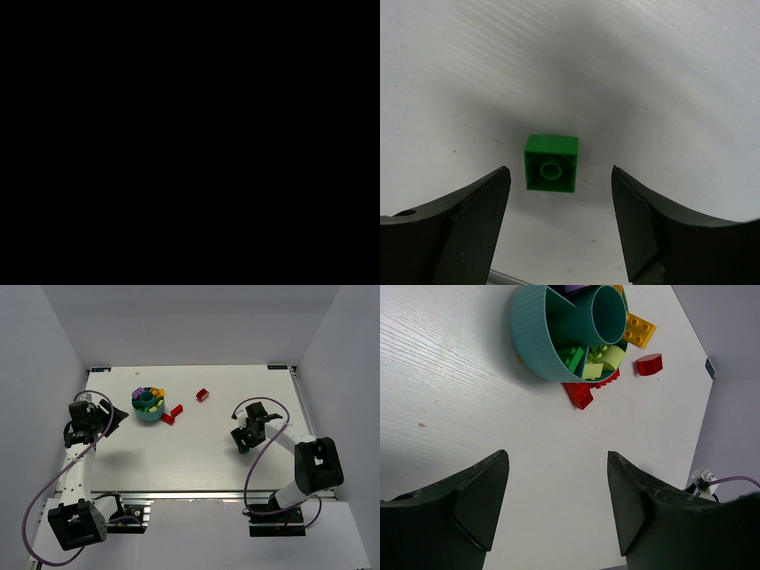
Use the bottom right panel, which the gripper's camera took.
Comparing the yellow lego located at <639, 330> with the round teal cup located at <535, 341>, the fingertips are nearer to the round teal cup.
